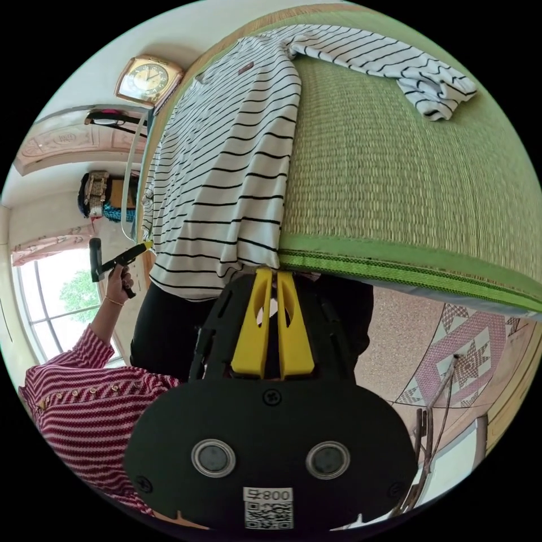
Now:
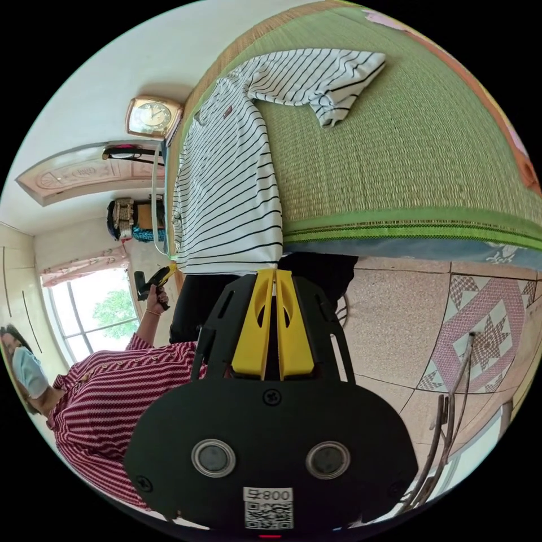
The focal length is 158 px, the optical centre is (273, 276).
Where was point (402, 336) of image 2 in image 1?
[389, 354]
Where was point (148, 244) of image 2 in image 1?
[117, 225]
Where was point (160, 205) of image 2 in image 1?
[134, 182]
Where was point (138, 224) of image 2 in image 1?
[110, 201]
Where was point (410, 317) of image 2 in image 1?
[400, 336]
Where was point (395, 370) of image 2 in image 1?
[377, 384]
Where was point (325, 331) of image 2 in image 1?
on the gripper
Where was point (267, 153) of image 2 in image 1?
moved
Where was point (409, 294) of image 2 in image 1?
[402, 314]
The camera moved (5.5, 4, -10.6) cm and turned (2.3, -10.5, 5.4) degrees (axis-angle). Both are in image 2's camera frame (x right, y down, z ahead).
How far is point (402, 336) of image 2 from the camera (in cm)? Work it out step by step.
Same point in image 1: (389, 354)
Lens distortion: too large to triangulate
Depth by eye ≈ 49.8 cm
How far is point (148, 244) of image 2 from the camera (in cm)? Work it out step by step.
Same point in image 1: (117, 225)
Lens distortion: too large to triangulate
Depth by eye ≈ 211.5 cm
